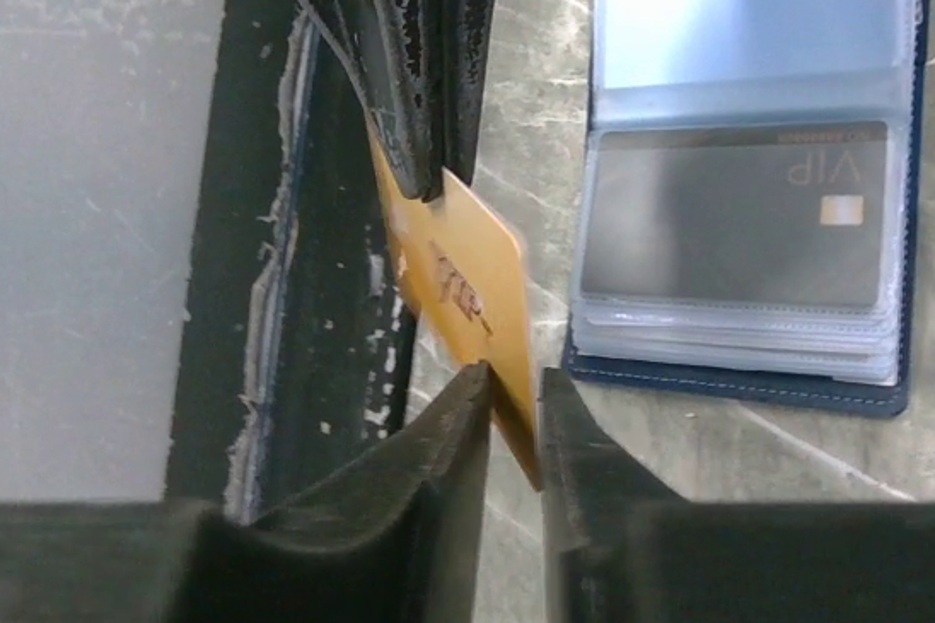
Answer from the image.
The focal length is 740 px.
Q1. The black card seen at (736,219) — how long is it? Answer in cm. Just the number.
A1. 8.5

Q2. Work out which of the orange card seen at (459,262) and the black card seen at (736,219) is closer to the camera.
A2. orange card

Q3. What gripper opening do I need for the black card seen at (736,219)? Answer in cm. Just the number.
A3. 5.2

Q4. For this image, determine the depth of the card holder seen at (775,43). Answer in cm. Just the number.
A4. 21.8

